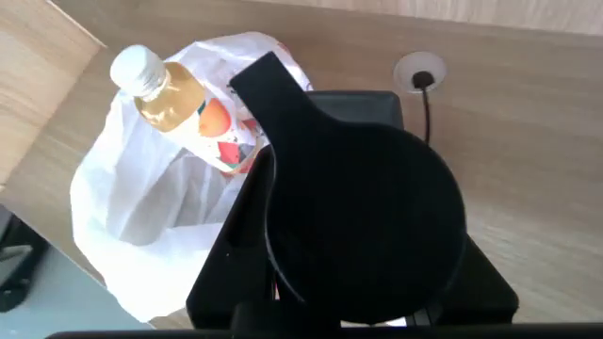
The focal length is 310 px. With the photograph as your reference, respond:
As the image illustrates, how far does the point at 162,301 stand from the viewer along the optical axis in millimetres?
309

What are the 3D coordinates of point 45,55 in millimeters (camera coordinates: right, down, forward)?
(-450, -201, 537)

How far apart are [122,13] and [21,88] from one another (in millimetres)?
226

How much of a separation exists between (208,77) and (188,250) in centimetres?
19.7

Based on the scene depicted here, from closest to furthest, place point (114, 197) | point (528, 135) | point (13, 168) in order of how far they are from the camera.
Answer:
point (528, 135)
point (114, 197)
point (13, 168)

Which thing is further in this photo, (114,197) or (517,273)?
(114,197)

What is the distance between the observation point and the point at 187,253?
0.30 m

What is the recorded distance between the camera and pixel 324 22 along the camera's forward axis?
45.5 cm

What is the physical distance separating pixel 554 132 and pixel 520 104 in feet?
0.14

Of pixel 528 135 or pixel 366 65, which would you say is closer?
pixel 528 135

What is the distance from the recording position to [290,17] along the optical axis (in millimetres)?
479

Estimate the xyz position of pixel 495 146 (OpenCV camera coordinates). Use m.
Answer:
(0.199, -0.024, 0.318)

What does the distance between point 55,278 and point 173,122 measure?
1396mm

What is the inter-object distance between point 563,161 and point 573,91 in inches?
3.19

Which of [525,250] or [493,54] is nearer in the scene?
[525,250]

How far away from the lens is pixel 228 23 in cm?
52.5

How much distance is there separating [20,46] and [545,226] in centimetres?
76.6

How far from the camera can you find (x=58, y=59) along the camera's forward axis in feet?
1.82

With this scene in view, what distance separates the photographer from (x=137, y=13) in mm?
622

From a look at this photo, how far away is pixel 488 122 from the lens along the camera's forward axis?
1.082ft

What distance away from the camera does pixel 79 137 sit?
0.51 meters

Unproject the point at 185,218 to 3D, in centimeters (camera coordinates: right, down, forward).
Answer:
(-14.4, 6.1, 38.2)

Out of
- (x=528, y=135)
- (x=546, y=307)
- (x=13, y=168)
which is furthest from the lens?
(x=13, y=168)
